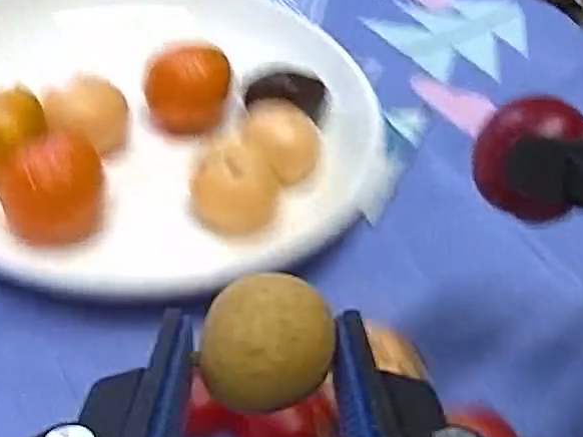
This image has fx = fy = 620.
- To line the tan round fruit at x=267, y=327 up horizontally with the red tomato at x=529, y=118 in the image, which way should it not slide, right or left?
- Left.
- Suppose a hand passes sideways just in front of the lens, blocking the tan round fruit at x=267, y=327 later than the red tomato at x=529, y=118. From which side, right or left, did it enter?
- Right.
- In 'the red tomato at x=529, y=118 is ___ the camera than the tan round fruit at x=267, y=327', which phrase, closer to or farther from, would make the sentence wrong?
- Closer to.
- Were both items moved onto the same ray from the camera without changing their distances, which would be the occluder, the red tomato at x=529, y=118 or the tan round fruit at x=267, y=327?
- The tan round fruit.
